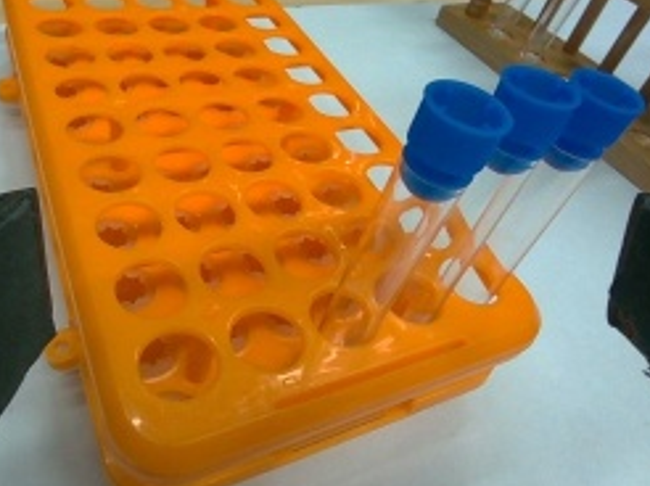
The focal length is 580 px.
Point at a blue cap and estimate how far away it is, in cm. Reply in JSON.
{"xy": [463, 122], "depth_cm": 10.5}
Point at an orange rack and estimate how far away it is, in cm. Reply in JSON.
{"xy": [217, 154], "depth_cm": 19.0}
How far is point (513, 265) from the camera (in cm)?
15.6
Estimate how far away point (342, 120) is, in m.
0.219
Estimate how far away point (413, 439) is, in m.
0.182
